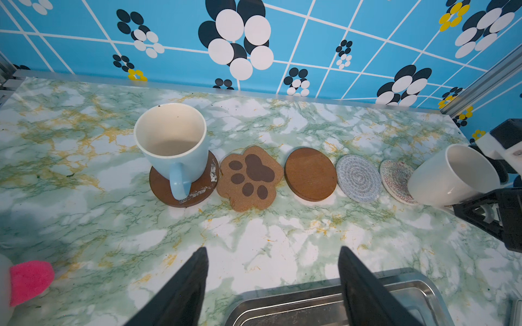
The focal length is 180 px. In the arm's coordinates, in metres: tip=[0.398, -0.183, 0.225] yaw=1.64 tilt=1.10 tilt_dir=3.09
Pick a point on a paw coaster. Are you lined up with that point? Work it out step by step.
Paw coaster: at (251, 178)
Where the gripper would land if it went straight down: (236, 278)
Offset right in the image: about 0.011 m
Offset up in the image: about 0.151 m
Image right, in the arm's axes = (cos(yaw), sin(yaw)) = (cos(1.64), sin(1.64)) = (-0.069, 0.998)
Image up, in the arm's axes = (-sin(yaw), cos(yaw)) = (-0.998, -0.069)
Move = offset right * image right + offset up * image up = 0.011 * (-0.069, 0.998) + 0.151 * (-0.998, -0.069) = (-0.151, 0.001) m
Target = tip + move = (0.398, -0.183) + (-0.151, 0.001) = (0.247, -0.182) m
Distance to move = sqrt((-0.151)^2 + 0.001^2) = 0.151 m
Lined up (within 0.02 m)? 0.151 >= 0.02, so no
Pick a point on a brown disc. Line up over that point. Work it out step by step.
Brown disc: at (310, 174)
Where the gripper would land if it went straight down: (236, 278)
Offset right in the image: about 0.131 m
Offset up in the image: about 0.167 m
Image right, in the arm's axes = (cos(yaw), sin(yaw)) = (cos(1.64), sin(1.64)) = (-0.069, 0.998)
Image up, in the arm's axes = (-sin(yaw), cos(yaw)) = (-0.998, -0.069)
Move = offset right * image right + offset up * image up = 0.131 * (-0.069, 0.998) + 0.167 * (-0.998, -0.069) = (-0.176, 0.119) m
Target = tip + move = (0.398, -0.183) + (-0.176, 0.119) = (0.222, -0.064) m
Distance to move = sqrt((-0.176)^2 + 0.119^2) = 0.212 m
Lined up already (within 0.02 m)? 0.212 >= 0.02, so no
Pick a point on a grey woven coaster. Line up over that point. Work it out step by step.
Grey woven coaster: at (357, 173)
Where the gripper would land if it went straight down: (236, 278)
Offset right in the image: about 0.242 m
Offset up in the image: about 0.183 m
Image right, in the arm's axes = (cos(yaw), sin(yaw)) = (cos(1.64), sin(1.64)) = (-0.069, 0.998)
Image up, in the arm's axes = (-sin(yaw), cos(yaw)) = (-0.998, -0.069)
Move = offset right * image right + offset up * image up = 0.242 * (-0.069, 0.998) + 0.183 * (-0.998, -0.069) = (-0.199, 0.229) m
Target = tip + move = (0.398, -0.183) + (-0.199, 0.229) = (0.199, 0.046) m
Distance to move = sqrt((-0.199)^2 + 0.229^2) = 0.303 m
Lined up already (within 0.02 m)? 0.303 >= 0.02, so no
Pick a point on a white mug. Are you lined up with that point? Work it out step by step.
White mug: at (459, 180)
Where the gripper would land if it went straight down: (236, 278)
Offset right in the image: about 0.312 m
Offset up in the image: about 0.114 m
Image right, in the arm's axes = (cos(yaw), sin(yaw)) = (cos(1.64), sin(1.64)) = (-0.069, 0.998)
Image up, in the arm's axes = (-sin(yaw), cos(yaw)) = (-0.998, -0.069)
Move = offset right * image right + offset up * image up = 0.312 * (-0.069, 0.998) + 0.114 * (-0.998, -0.069) = (-0.135, 0.304) m
Target = tip + move = (0.398, -0.183) + (-0.135, 0.304) = (0.263, 0.121) m
Distance to move = sqrt((-0.135)^2 + 0.304^2) = 0.333 m
Lined up (within 0.02 m)? 0.333 >= 0.02, so no
